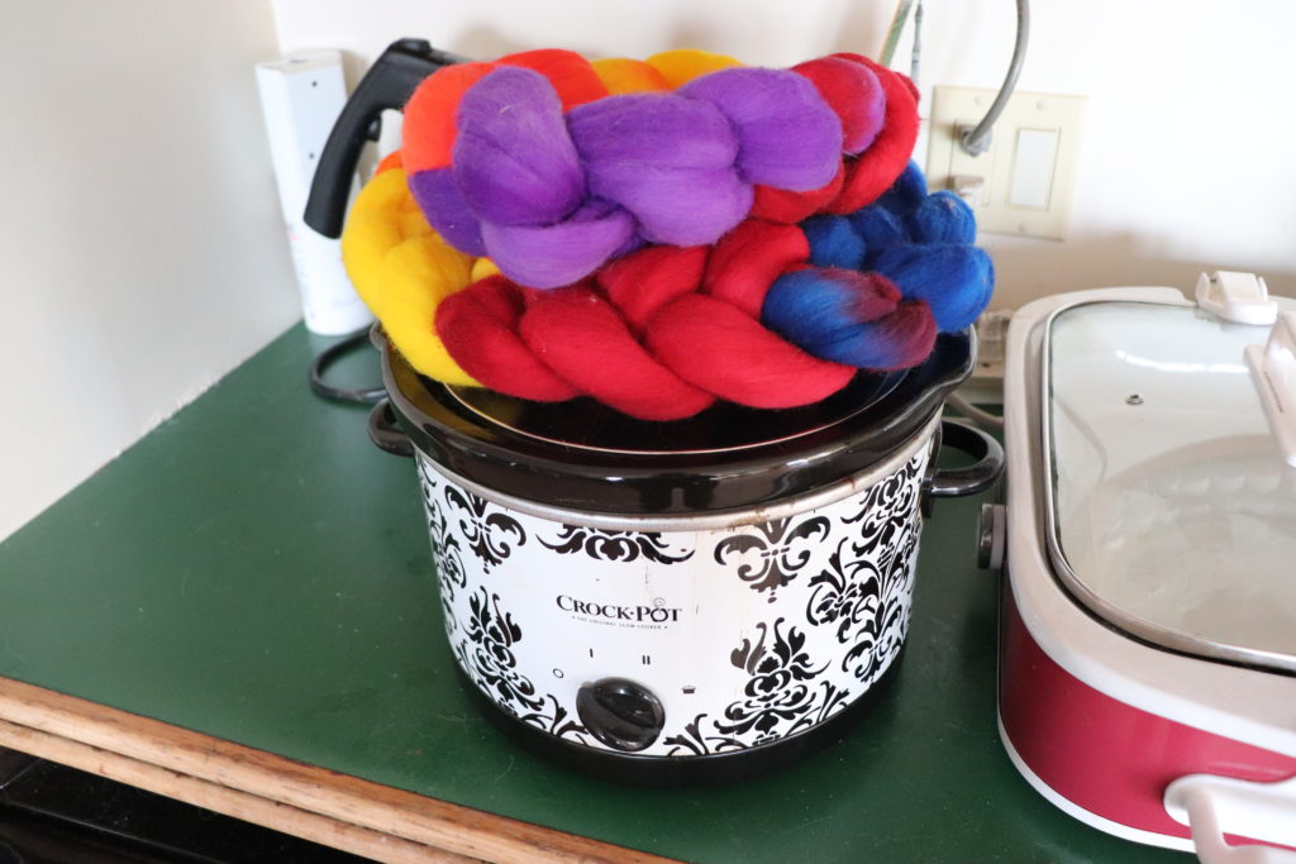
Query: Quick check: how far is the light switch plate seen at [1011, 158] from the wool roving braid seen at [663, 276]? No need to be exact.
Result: 0.51 metres.
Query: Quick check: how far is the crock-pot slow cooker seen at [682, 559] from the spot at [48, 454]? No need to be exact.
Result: 0.59 metres.
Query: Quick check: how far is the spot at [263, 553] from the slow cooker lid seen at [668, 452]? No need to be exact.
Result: 0.44 metres.
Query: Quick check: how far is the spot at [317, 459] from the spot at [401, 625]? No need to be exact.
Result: 0.23 metres.
